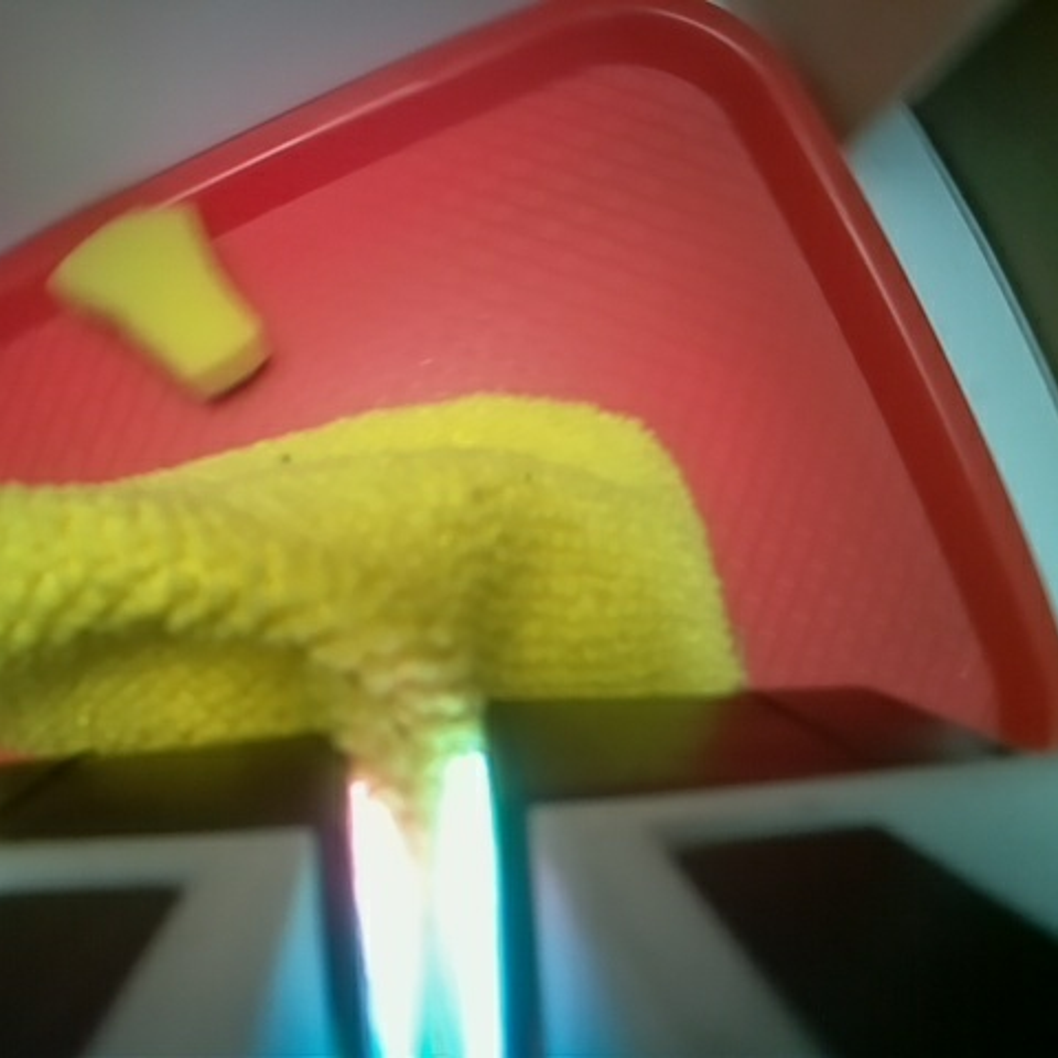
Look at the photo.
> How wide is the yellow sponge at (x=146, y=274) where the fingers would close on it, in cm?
approximately 3.7 centimeters
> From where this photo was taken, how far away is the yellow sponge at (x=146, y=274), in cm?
approximately 21.6 centimeters
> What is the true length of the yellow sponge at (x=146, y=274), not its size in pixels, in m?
approximately 0.063 meters
